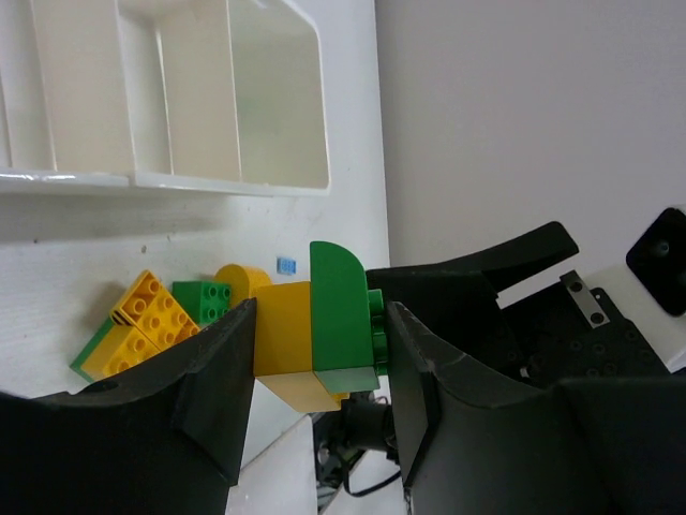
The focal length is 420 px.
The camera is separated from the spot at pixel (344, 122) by 627 millimeters.
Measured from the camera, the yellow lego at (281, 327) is 138 millimeters away.
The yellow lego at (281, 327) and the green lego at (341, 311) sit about 20 millimeters from each other.
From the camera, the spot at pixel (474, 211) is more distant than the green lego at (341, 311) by 642 millimeters.
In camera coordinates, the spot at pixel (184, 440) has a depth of 73 millimeters.
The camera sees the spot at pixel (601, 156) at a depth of 690 millimeters.
